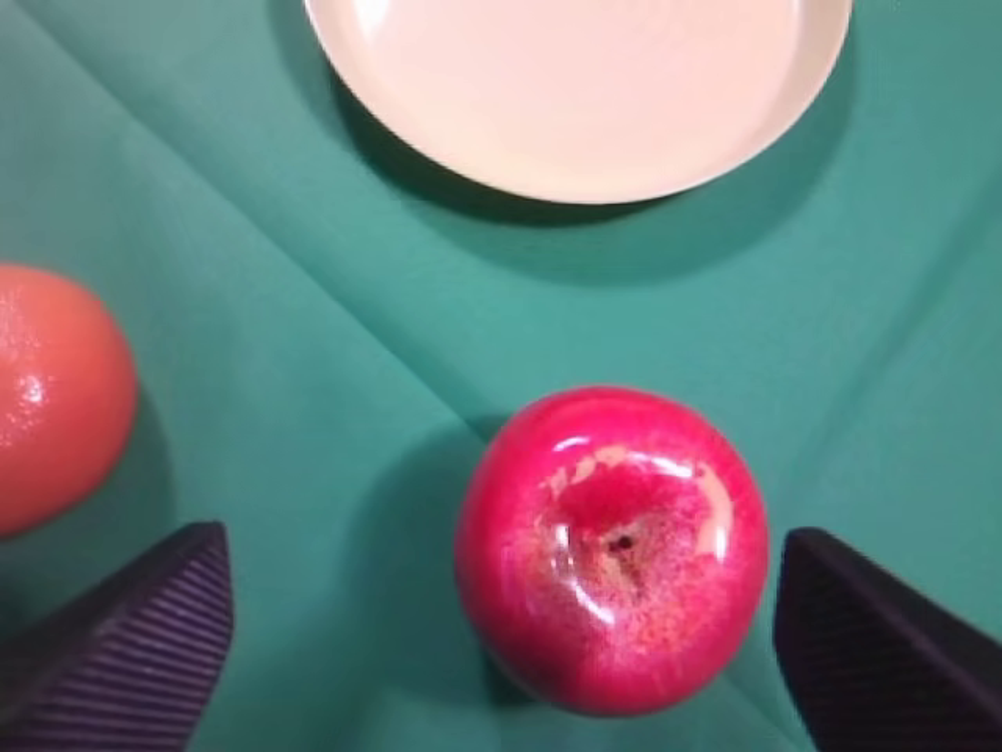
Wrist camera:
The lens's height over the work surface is 9.4 in.
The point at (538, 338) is 0.0 in above the work surface.
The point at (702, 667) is 2.5 in above the work surface.
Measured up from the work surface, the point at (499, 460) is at 2.3 in.
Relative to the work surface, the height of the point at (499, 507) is 2.5 in.
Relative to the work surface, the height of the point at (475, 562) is 2.3 in.
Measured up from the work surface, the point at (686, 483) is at 2.7 in.
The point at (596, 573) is 2.6 in above the work surface.
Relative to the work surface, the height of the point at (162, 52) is 0.0 in.
